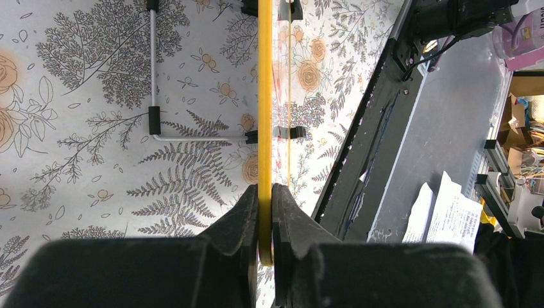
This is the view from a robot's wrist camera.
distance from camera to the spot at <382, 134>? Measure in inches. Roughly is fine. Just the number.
19

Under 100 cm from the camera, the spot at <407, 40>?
yes

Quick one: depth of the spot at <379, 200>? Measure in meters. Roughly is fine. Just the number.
0.48

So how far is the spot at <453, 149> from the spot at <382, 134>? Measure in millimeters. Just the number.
300

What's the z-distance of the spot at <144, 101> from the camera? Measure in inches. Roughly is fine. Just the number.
10

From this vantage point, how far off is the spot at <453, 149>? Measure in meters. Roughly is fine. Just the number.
0.65

